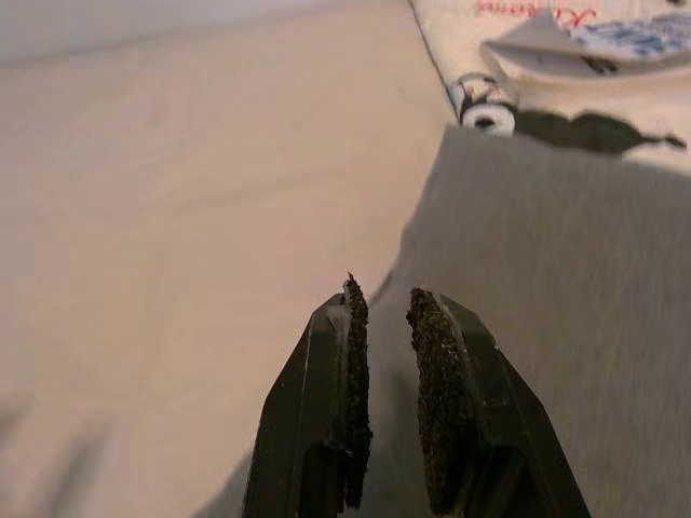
(1) Where along the depth axis is the spot at (x=51, y=323), counting from the camera?
Solution: 377mm
(2) Next: the spot at (x=123, y=206) or the spot at (x=523, y=218), which is closer to the camera?
Solution: The spot at (x=523, y=218)
(3) Give the depth of the spot at (x=460, y=258) relative to the camera.
Solution: 231mm
(4) How far away from the viewer does the spot at (x=135, y=268) sit?
Solution: 407mm
(5) The spot at (x=625, y=67) or the spot at (x=391, y=76): which one is farther away from the camera?
Solution: The spot at (x=391, y=76)
